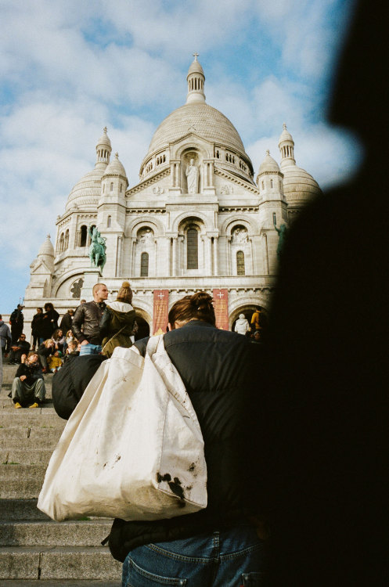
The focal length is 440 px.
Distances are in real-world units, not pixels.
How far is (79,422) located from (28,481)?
139 inches

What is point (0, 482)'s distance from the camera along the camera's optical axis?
4566mm

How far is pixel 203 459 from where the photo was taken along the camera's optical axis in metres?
1.52

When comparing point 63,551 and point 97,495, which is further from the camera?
point 63,551

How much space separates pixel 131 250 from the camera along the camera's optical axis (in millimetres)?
25609

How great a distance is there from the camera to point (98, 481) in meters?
1.42

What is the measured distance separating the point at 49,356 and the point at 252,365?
11.5 meters

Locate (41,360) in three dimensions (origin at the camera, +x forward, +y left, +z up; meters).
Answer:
(11.37, 3.95, -1.72)

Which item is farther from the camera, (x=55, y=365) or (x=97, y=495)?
(x=55, y=365)

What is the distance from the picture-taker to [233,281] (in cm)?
2109

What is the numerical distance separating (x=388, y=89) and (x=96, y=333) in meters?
6.48

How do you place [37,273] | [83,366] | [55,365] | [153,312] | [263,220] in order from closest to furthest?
[83,366]
[55,365]
[153,312]
[263,220]
[37,273]

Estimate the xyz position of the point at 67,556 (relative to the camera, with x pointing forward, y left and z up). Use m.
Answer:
(3.59, 1.03, -2.14)

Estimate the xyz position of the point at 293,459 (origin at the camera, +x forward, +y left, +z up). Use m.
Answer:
(1.07, -0.24, -0.40)

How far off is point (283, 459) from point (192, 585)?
2.57ft

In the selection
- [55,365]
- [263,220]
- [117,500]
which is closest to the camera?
[117,500]

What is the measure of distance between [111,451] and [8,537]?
3.16 m

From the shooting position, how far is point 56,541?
12.7 feet

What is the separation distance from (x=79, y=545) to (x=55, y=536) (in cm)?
23

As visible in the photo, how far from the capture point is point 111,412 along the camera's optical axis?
5.06 ft

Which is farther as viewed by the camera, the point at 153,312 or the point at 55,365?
the point at 153,312

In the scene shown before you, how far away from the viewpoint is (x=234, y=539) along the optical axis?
5.32ft

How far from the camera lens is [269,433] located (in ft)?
4.29
